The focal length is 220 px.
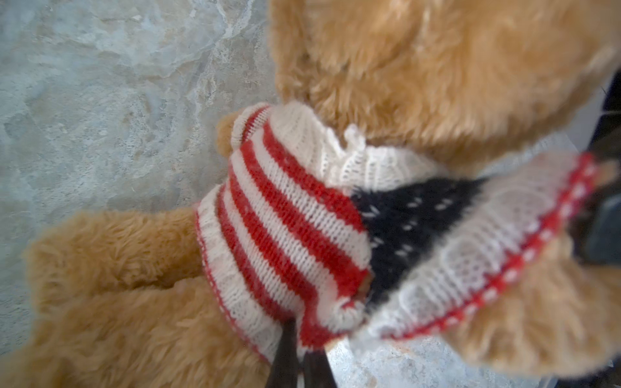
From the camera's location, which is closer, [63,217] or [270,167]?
[270,167]

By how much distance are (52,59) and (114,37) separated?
0.053 m

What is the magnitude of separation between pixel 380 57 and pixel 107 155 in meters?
0.218

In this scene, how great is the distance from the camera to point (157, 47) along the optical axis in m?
0.216

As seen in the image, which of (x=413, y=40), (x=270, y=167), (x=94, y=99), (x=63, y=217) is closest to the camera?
(x=413, y=40)

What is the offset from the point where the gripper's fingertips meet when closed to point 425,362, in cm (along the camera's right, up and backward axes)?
(12.8, -9.6, -12.4)

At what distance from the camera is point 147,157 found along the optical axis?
0.189 metres

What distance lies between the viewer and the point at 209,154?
0.671 feet

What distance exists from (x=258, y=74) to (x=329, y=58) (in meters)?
0.204

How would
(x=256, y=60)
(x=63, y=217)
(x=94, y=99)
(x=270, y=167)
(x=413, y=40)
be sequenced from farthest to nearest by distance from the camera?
(x=256, y=60) > (x=94, y=99) > (x=63, y=217) > (x=270, y=167) > (x=413, y=40)

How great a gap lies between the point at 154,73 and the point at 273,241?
0.220m

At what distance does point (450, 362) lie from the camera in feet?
0.742

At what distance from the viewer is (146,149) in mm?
190

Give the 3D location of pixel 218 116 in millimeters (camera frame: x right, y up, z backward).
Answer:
(-81, 84, -217)

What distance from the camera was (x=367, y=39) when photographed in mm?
61

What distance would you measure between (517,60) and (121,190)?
0.236 metres

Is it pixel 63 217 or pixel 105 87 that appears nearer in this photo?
pixel 63 217

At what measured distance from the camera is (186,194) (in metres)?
0.191

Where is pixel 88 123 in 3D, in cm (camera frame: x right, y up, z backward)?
(-17.8, 6.6, -18.3)

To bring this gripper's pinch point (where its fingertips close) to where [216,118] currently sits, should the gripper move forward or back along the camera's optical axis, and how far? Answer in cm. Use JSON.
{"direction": "forward", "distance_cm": 12.2}

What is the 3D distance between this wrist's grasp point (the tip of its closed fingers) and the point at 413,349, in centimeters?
18.9

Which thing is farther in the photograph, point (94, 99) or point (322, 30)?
point (94, 99)

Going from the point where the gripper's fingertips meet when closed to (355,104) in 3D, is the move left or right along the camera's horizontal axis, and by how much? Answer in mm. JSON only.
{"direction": "right", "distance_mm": 19}

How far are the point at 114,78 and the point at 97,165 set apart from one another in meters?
0.081

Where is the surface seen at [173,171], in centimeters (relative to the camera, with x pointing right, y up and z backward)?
(-11.1, 2.9, -19.2)

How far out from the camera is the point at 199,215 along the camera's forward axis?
125mm

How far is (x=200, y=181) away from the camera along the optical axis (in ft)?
0.645
